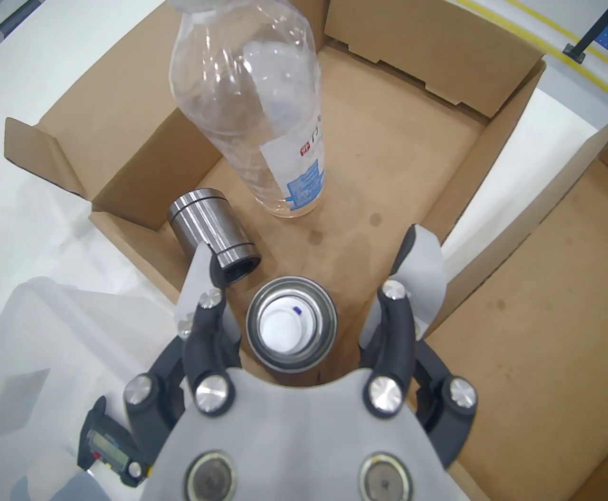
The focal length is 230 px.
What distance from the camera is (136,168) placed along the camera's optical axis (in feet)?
0.578

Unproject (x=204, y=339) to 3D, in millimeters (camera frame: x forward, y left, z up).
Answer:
(73, 32, -32)

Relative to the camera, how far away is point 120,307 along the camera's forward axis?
211 millimetres

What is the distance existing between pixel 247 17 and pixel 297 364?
13.6 cm

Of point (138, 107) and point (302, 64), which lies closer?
point (302, 64)

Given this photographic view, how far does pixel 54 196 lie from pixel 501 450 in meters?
0.510

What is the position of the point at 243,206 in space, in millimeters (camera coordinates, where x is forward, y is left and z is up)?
(222, 58, 34)

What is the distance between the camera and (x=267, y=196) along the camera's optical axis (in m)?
0.163

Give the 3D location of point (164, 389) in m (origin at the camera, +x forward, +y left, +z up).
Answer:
(0.070, 0.045, -0.048)

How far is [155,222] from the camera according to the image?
21.5 centimetres

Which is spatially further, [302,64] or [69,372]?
[69,372]

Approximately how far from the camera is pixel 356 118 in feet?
0.759

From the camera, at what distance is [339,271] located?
0.200 m

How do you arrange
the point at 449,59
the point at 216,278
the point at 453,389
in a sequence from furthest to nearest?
the point at 449,59 > the point at 216,278 > the point at 453,389

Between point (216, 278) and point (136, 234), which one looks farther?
point (136, 234)

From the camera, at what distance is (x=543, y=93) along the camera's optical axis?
0.223m

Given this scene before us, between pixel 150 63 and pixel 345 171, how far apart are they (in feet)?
0.744

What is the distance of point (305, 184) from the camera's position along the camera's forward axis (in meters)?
0.151

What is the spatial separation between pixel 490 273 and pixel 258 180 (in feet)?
0.497

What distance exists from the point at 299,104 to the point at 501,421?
263 millimetres

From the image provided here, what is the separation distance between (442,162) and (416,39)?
11.8 centimetres

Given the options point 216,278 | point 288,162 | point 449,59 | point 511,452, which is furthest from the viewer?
point 449,59

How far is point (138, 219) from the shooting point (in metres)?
0.199
